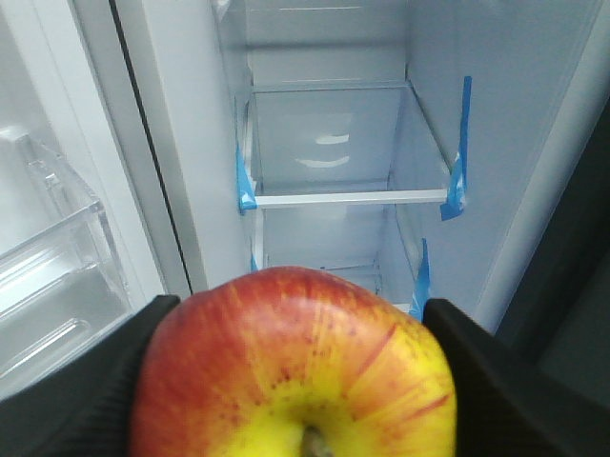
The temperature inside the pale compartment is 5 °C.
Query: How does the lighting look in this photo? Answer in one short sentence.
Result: The light is soft and fairly even, with a cool bluish tint on the pale interior.
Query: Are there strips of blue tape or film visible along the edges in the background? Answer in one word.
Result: Yes
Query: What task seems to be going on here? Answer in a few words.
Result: Putting fruit in a fridge
Query: Depth to the apple at (296, 366), please.
Result: Roughly 7.6 cm
Query: distance from camera to the surface at (411, 431)?
Result: Roughly 6.4 cm
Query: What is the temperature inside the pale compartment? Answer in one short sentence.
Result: It is 5 °C inside the compartment.
